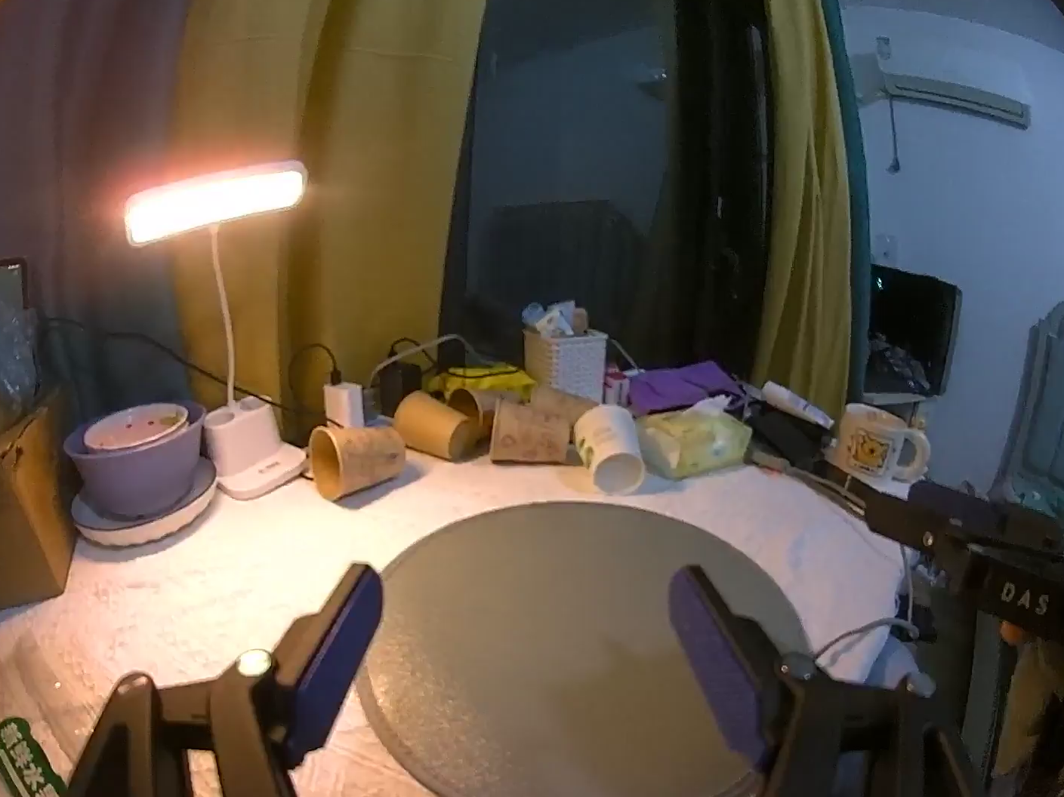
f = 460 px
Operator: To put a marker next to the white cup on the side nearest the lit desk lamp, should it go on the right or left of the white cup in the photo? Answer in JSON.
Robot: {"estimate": "left"}
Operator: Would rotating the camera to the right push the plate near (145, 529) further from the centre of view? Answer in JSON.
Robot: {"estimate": "yes"}
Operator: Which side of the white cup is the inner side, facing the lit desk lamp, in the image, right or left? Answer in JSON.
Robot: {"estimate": "left"}
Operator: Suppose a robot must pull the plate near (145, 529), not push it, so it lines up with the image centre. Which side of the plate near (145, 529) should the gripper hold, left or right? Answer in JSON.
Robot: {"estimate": "right"}
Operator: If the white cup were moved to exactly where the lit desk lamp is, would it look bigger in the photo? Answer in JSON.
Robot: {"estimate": "yes"}
